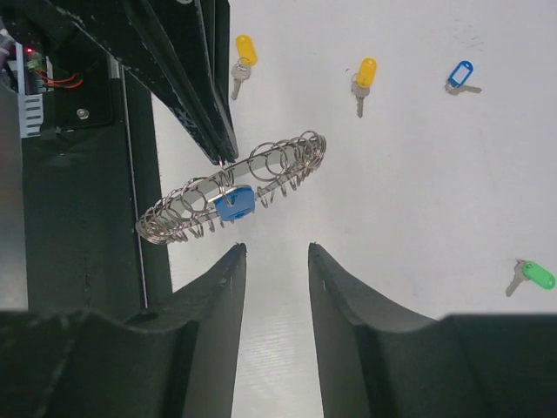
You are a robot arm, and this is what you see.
1. If the blue key @ (242,198) and the yellow key @ (246,51) were towed in a line straight toward the camera, would the yellow key @ (246,51) be in front?
No
2. If a photographer sorted just the blue key @ (242,198) and the yellow key @ (246,51) into near and far layers, would the blue key @ (242,198) go in the background or the foreground?
The foreground
3. Turning the photo 90 degrees so its left edge becomes the bottom, would the yellow key @ (246,51) be below or above the gripper?
Below
4. Ranking the objects by how close they appear to the image's bottom edge, closest first, does the yellow key @ (246,51) rank above the blue key @ (242,198)?
No
